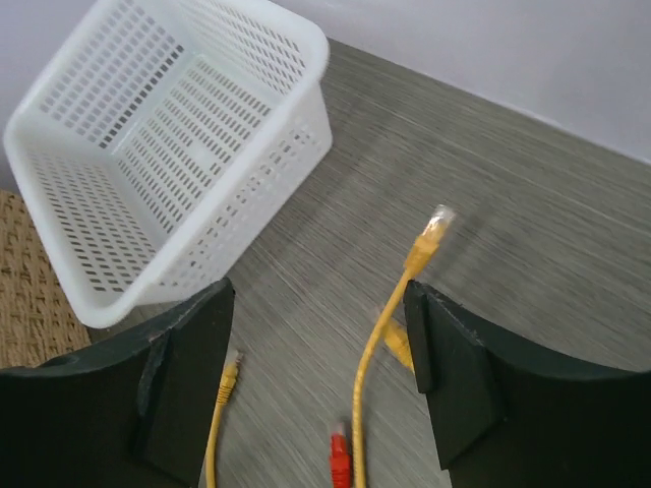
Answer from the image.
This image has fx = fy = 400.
Would you say the red plug is left or right of the gripper?
[A] left [B] right
[B]

